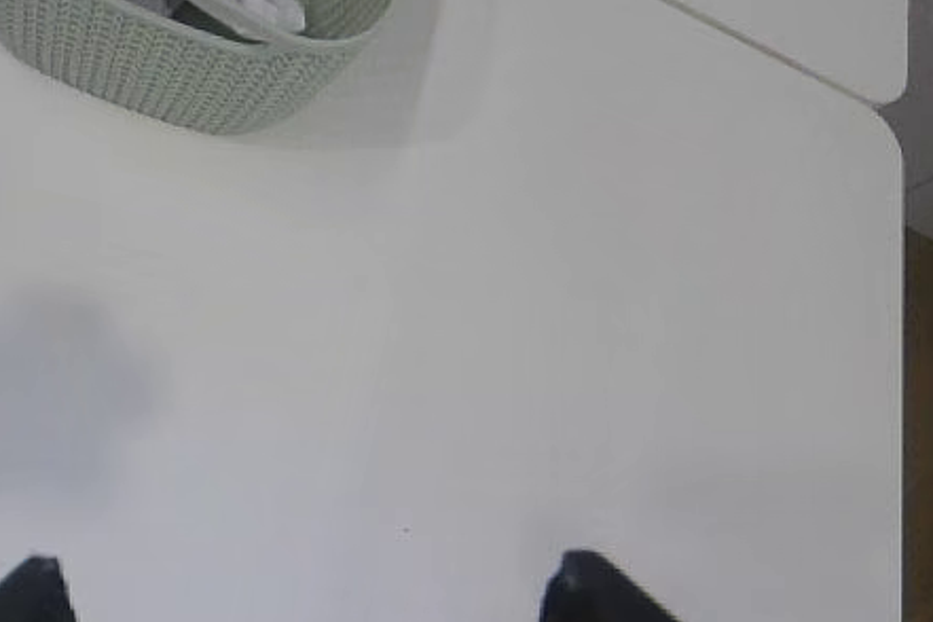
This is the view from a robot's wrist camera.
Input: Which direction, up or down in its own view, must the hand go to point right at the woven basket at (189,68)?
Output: up
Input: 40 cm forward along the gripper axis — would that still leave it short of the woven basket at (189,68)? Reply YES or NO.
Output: NO
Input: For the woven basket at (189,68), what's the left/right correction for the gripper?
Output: 3.5 cm left
